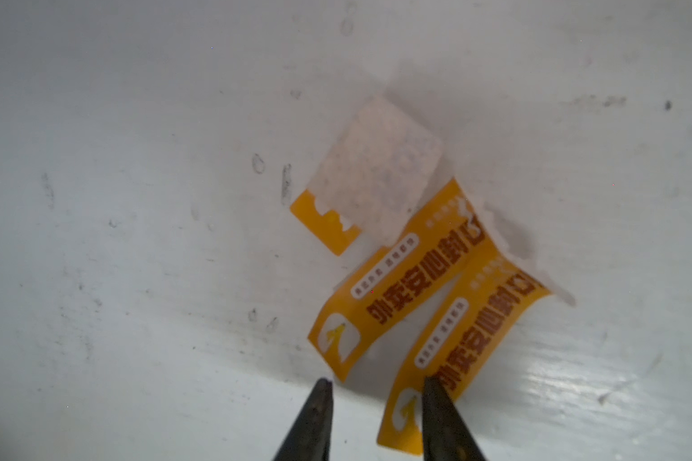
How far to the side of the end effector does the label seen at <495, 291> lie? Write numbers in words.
three centimetres right
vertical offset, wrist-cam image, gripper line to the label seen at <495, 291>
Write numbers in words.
three centimetres up
